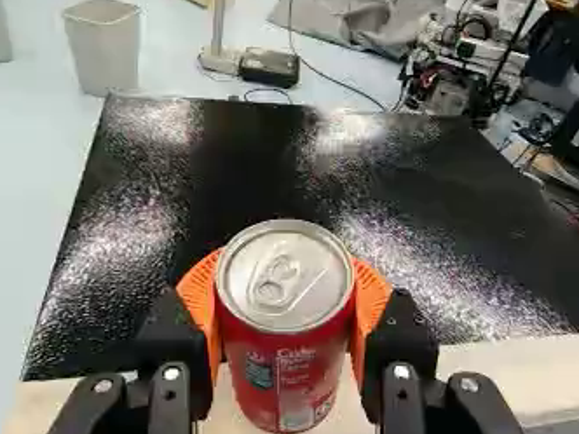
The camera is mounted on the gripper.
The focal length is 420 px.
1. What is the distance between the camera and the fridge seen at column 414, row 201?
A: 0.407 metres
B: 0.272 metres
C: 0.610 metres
A
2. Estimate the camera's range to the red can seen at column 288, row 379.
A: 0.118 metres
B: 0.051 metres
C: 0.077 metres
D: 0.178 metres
D
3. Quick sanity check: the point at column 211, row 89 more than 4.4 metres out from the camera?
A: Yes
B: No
B
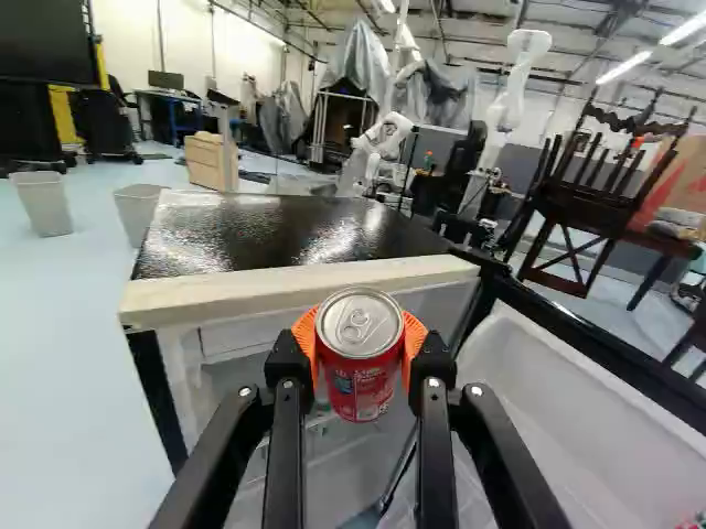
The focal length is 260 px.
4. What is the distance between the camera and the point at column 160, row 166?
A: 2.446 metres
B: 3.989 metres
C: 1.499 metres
B
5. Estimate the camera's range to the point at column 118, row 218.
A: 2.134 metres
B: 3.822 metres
A
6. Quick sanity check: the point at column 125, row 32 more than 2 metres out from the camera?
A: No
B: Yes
B
